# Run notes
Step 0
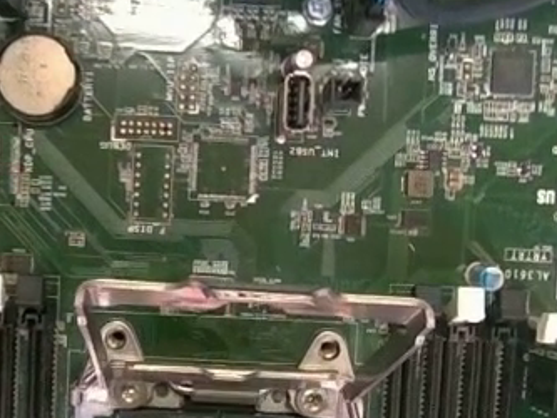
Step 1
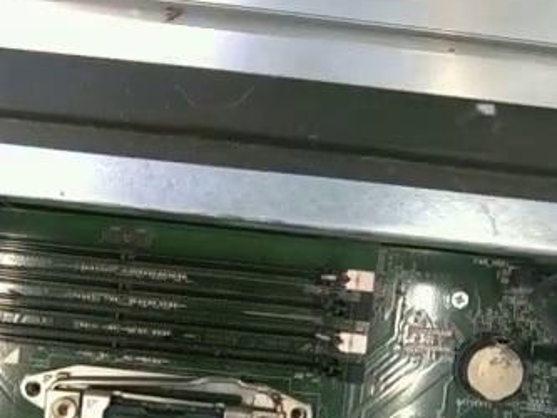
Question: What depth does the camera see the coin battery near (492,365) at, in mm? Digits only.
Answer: 242

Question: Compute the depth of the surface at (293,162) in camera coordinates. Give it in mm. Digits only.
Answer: 88

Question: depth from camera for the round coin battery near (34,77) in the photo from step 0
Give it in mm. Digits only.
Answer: 164

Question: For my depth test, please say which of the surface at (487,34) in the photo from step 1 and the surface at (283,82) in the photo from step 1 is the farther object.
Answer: surface at (487,34) in the photo from step 1

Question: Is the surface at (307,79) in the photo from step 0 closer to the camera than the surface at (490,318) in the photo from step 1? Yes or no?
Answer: Yes.

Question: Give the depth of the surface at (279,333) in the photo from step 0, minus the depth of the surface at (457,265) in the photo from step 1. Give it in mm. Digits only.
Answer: -76

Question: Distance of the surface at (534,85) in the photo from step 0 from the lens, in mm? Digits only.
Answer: 188

